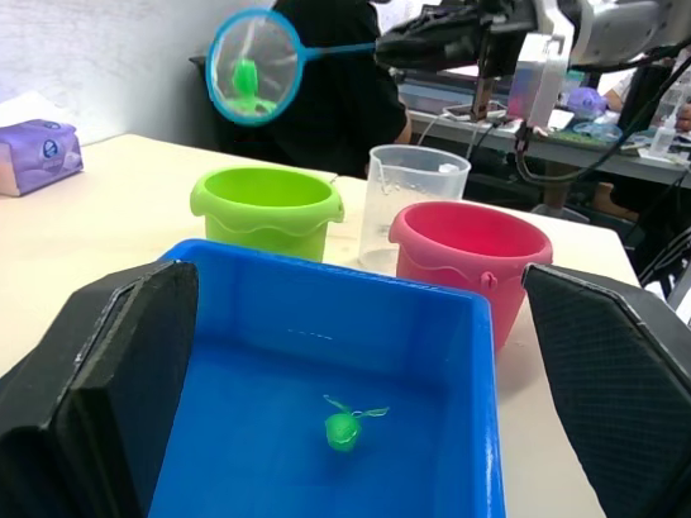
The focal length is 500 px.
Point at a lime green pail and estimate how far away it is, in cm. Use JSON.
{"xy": [282, 221], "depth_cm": 34.1}
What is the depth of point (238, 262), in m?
0.302
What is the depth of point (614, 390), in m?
0.068
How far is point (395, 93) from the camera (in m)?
0.975
